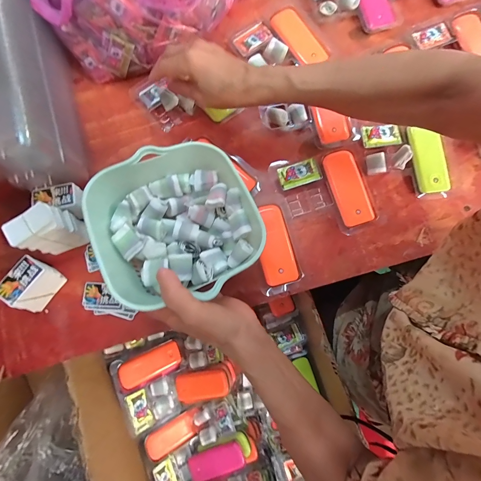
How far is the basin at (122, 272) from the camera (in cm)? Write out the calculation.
Edges: (86, 228), (266, 229)
Actual span ≈ 19.4 cm
Apparent span = sqrt((266 - 86)^2 + (229 - 228)^2) = 180 px
Focal length ≈ 270 px
Distance from the camera = focal length * actual span / apparent span = 270 * 19.4 / 180 = 29.1 cm
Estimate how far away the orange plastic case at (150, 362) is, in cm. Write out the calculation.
Edges: (118, 381), (180, 350)
Actual span ≈ 12.5 cm
Apparent span = sqrt((180 - 118)^2 + (381 - 350)^2) = 69 px
Distance from the camera = focal length * actual span / apparent span = 270 * 12.5 / 69 = 48.9 cm
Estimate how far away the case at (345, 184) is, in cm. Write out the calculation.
Edges: (333, 151), (361, 224)
Actual span ≈ 10.7 cm
Apparent span = sqrt((361 - 333)^2 + (224 - 151)^2) = 78 px
Distance from the camera = focal length * actual span / apparent span = 270 * 10.7 / 78 = 37.0 cm
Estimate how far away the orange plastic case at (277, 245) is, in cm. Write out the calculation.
Edges: (263, 205), (285, 284)
Actual span ≈ 10.9 cm
Apparent span = sqrt((285 - 263)^2 + (284 - 205)^2) = 82 px
Distance from the camera = focal length * actual span / apparent span = 270 * 10.9 / 82 = 35.9 cm
